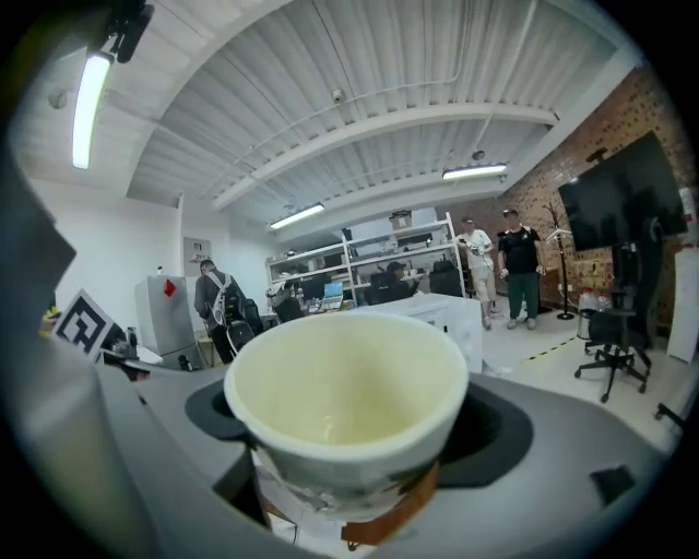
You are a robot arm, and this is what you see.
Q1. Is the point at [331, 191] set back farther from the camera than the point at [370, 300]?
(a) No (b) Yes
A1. (b)

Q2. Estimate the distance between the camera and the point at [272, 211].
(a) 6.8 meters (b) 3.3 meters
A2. (b)

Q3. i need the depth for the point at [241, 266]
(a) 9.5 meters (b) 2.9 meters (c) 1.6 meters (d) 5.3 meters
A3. (b)

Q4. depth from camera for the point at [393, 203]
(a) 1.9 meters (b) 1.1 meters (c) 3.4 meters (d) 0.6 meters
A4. (c)

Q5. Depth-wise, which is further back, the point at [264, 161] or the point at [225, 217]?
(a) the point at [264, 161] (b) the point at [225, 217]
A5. (b)

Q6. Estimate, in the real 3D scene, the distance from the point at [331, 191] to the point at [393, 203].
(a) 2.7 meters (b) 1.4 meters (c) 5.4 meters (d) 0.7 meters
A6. (b)

